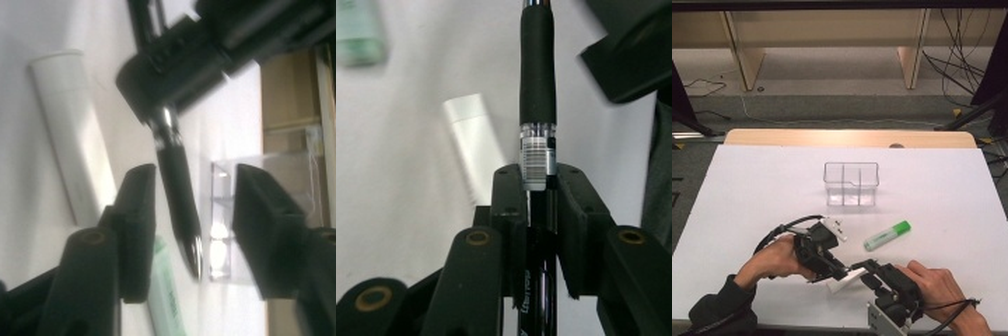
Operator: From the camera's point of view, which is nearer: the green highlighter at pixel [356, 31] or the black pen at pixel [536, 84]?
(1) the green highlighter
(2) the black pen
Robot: (2)
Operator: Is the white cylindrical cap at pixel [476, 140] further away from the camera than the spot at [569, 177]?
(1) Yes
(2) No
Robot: (1)
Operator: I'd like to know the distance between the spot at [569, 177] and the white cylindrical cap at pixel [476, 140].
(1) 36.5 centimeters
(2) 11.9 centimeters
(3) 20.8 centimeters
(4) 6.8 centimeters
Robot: (4)
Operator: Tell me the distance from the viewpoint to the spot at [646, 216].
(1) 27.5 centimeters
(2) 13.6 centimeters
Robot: (1)
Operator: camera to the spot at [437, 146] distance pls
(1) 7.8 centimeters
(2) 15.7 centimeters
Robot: (2)
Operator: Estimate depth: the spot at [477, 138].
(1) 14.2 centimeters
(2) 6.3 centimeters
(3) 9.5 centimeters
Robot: (1)
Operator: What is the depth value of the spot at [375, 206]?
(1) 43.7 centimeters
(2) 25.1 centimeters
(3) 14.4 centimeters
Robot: (3)
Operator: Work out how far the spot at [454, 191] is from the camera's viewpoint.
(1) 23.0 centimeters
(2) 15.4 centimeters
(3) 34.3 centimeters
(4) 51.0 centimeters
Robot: (2)
